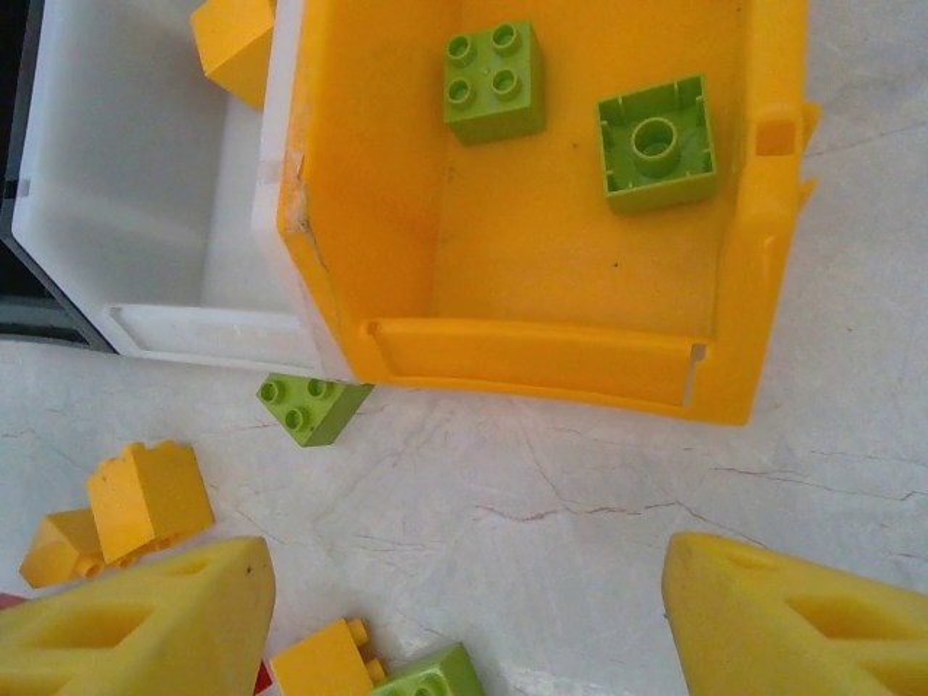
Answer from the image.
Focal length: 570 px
If every pixel's y is replaced by the image height minus y, which side of the stray green brick at (313, 409) does the green lego at (656, 131) land on, left or right?
Answer:
right
Does the stray green brick at (313, 409) come after or before the image centre in a right-to-left scan?
Answer:
after
Relative to the green lego at (656, 131), is steering to the right a move away from or toward it?
Answer:
toward
